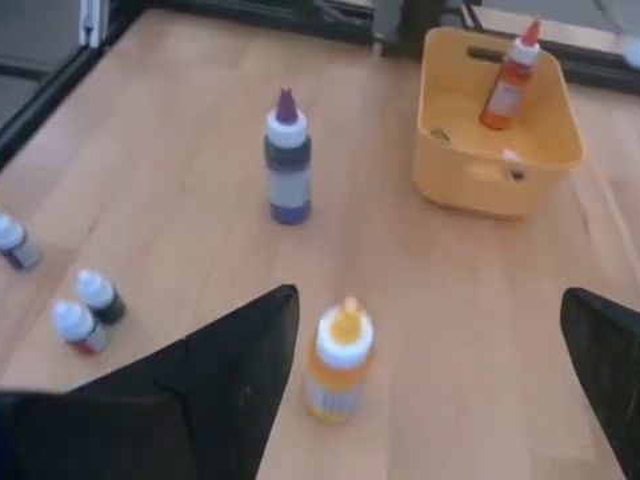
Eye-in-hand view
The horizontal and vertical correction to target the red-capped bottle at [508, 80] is 11 cm to the right and 5 cm up.
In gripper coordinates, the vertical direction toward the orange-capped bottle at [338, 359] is down.
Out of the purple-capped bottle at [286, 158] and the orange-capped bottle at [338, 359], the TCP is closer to the orange-capped bottle.
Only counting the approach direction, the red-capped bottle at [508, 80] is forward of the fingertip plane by 36 cm.
